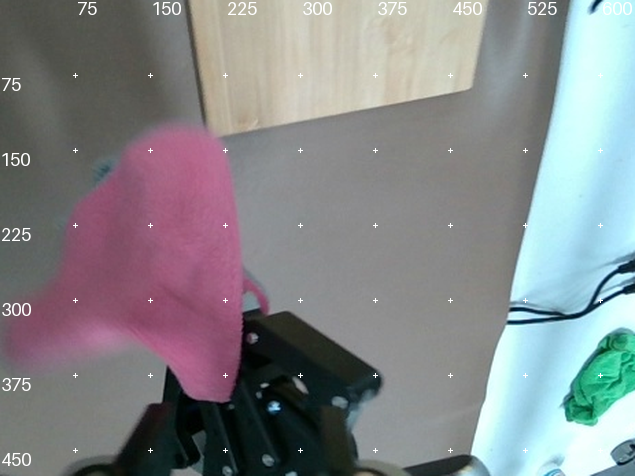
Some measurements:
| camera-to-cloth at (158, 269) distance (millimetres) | 179 |
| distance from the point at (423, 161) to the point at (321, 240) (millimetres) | 128 |
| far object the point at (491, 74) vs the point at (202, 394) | point at (491, 74) |
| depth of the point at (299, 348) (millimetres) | 197 |
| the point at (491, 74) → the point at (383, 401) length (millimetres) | 476 |
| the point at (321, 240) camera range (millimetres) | 548 |
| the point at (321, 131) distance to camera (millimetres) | 472 |
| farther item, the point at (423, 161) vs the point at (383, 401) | point at (383, 401) |
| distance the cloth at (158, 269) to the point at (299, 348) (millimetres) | 60 |
